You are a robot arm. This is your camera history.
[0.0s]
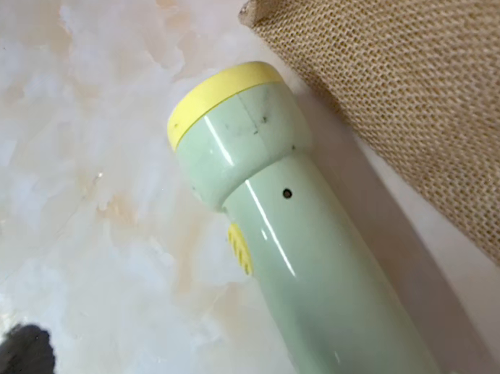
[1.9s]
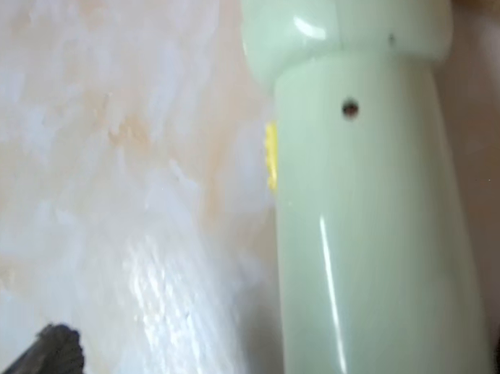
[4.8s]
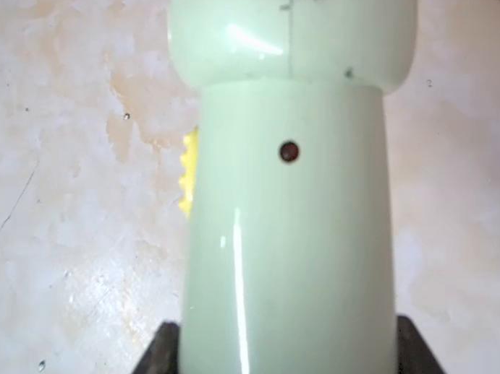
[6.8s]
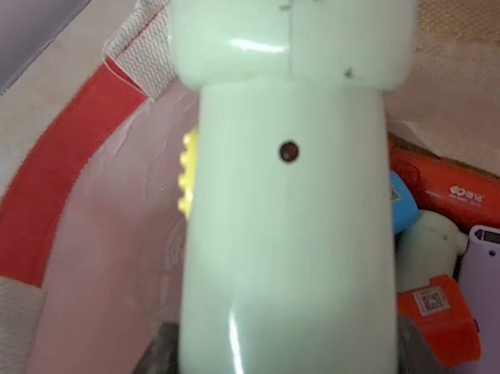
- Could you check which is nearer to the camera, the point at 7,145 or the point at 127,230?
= point at 127,230
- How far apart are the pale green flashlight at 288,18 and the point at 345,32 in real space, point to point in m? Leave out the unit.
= 0.010
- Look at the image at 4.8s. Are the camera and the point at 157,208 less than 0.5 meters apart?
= yep
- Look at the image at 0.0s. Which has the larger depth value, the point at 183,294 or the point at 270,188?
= point at 183,294
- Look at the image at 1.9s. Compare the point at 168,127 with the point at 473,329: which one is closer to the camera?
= point at 473,329
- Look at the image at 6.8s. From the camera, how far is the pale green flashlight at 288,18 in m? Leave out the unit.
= 0.074
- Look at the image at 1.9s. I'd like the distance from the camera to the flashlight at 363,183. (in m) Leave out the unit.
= 0.086
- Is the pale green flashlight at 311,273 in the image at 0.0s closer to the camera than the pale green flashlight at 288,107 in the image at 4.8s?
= nope
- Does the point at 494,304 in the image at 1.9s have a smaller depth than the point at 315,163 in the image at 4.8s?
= nope
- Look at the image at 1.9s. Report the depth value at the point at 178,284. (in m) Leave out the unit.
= 0.140
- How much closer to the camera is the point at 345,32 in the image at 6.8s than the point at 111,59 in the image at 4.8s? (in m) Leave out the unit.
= 0.214
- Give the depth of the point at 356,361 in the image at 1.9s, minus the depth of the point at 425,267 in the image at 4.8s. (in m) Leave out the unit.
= -0.149
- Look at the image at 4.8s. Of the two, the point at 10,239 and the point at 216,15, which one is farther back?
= point at 10,239
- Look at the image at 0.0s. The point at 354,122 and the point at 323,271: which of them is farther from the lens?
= point at 354,122
